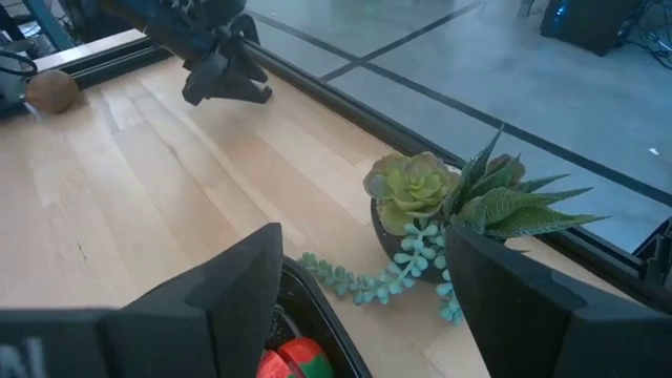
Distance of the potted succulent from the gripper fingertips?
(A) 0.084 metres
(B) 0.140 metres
B
